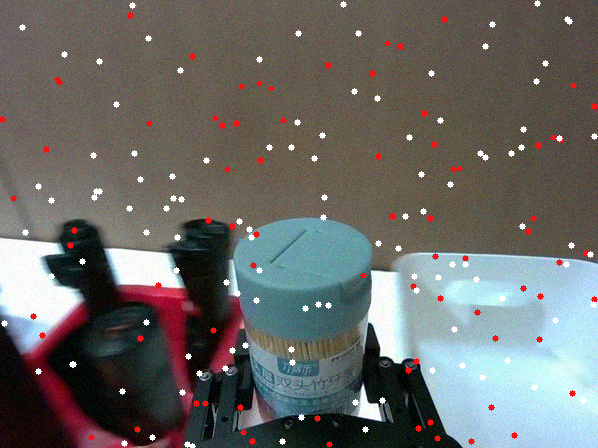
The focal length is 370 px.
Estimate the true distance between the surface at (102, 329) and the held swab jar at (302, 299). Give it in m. 0.168
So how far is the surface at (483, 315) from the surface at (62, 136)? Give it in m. 0.585
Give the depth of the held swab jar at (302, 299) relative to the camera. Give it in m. 0.104
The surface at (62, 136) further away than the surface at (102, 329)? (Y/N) Y
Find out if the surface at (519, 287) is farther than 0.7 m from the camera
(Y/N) N
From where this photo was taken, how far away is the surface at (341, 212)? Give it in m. 0.493
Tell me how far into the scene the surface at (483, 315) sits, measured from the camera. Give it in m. 0.374
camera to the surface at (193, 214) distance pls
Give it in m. 0.541
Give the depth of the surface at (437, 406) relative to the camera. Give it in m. 0.342
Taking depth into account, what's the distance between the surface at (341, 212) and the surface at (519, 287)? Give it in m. 0.223
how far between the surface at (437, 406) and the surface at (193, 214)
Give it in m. 0.393
